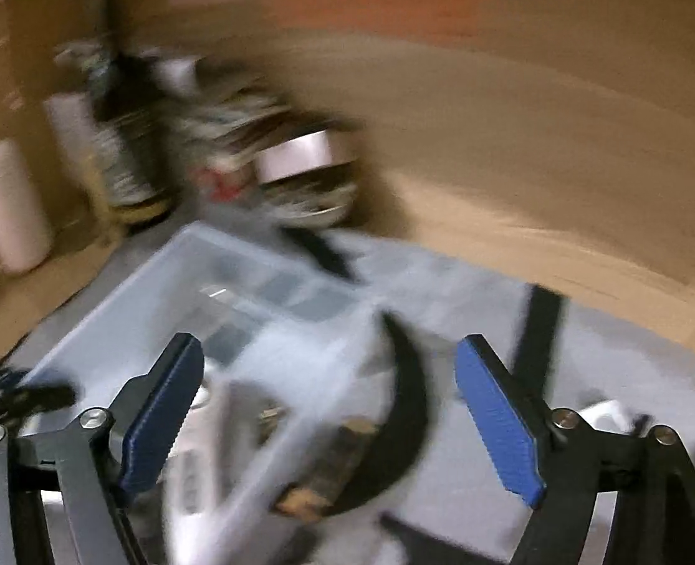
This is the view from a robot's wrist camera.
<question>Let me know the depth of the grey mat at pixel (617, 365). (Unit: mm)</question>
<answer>275 millimetres</answer>
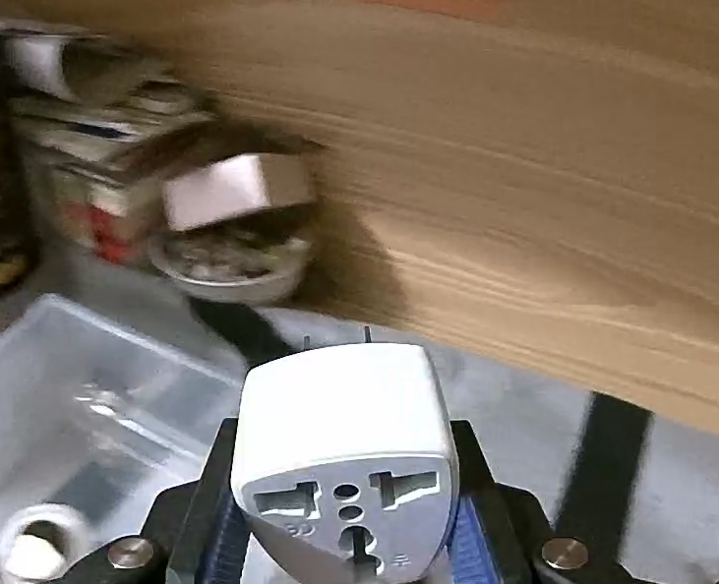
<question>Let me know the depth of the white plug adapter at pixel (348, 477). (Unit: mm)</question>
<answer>93 millimetres</answer>
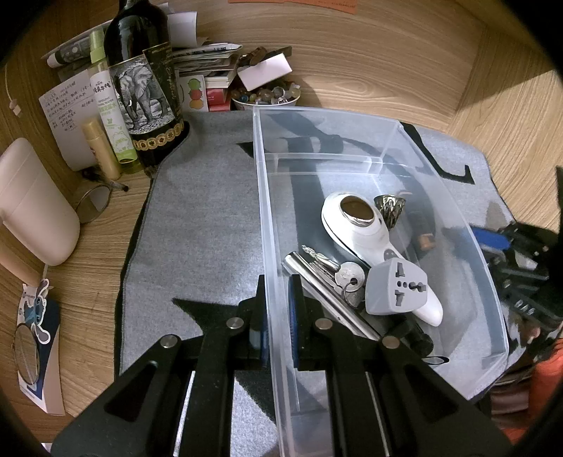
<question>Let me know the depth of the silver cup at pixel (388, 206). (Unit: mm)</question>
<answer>192 millimetres</answer>
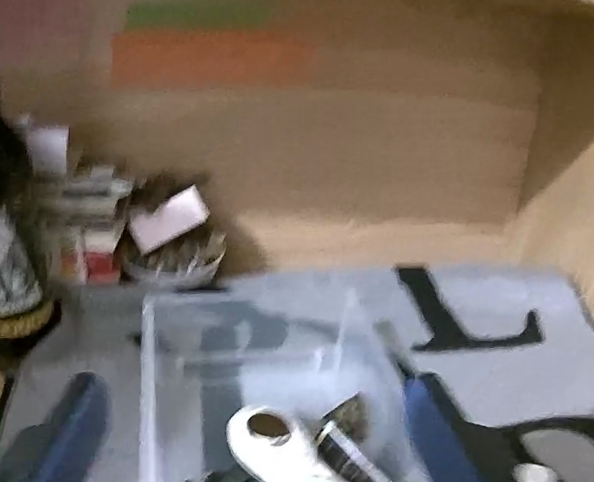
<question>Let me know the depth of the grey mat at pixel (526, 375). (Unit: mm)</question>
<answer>406 millimetres</answer>
